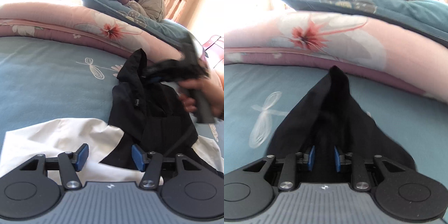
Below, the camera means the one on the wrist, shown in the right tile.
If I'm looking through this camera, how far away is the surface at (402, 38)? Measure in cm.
Around 17.0 cm.
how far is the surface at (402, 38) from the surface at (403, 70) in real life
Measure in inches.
Around 2.3 in.
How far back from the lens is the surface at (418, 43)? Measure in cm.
Around 16.2 cm.
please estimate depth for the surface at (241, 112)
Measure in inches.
Around 8.1 in.
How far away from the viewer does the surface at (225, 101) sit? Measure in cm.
Around 23.1 cm.
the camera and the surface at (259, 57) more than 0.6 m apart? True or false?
False.
